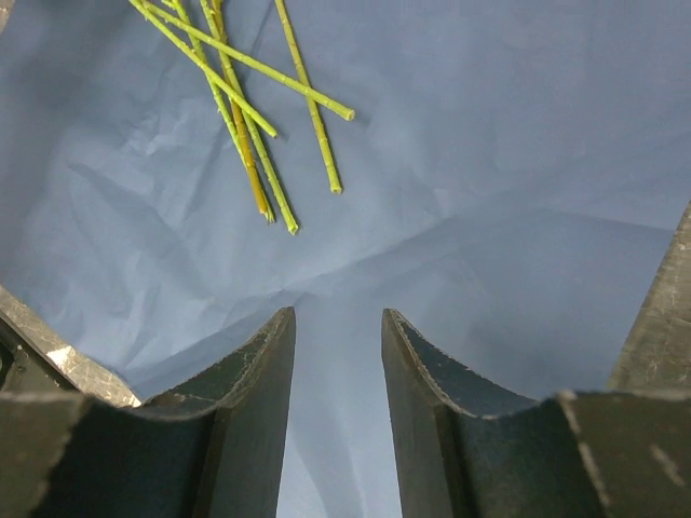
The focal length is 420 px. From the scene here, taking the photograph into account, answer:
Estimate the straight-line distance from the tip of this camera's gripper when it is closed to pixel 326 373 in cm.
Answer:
11.7

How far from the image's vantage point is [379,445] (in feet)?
0.791

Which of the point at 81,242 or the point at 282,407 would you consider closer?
the point at 282,407

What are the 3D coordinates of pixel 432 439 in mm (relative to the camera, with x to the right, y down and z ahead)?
(14, 29, 68)

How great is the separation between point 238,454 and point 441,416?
0.110 feet

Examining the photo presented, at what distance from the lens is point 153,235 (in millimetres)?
308

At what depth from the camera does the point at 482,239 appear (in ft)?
0.752

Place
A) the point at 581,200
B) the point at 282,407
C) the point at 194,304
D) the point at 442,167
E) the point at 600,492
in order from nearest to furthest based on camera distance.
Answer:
the point at 600,492
the point at 282,407
the point at 581,200
the point at 442,167
the point at 194,304

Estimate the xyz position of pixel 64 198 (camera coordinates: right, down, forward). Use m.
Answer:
(-0.229, -0.051, 0.343)

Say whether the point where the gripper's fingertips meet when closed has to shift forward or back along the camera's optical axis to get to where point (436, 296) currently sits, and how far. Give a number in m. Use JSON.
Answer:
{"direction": "forward", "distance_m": 0.087}

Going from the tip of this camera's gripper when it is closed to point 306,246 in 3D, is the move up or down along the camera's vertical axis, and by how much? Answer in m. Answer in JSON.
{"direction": "up", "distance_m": 0.029}

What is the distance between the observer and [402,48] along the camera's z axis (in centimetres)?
25.2

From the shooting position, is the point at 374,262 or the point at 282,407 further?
the point at 374,262

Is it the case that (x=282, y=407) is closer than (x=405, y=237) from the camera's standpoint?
Yes

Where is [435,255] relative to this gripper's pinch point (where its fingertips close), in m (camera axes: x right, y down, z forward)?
(0.054, -0.023, 0.088)

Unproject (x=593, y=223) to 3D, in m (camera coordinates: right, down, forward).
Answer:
(0.126, -0.018, 0.211)

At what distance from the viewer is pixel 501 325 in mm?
223

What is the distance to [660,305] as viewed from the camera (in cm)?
19.9

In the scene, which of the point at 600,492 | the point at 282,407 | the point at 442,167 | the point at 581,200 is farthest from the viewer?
the point at 442,167

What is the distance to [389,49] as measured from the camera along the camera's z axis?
0.835 ft

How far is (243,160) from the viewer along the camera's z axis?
0.918ft

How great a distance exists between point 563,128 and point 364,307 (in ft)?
0.472

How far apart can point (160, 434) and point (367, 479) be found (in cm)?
22.8

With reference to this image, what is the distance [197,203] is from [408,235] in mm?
152

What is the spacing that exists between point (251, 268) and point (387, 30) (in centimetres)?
17.1

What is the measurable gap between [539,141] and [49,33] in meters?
0.409

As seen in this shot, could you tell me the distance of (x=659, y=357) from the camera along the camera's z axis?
19.8 centimetres
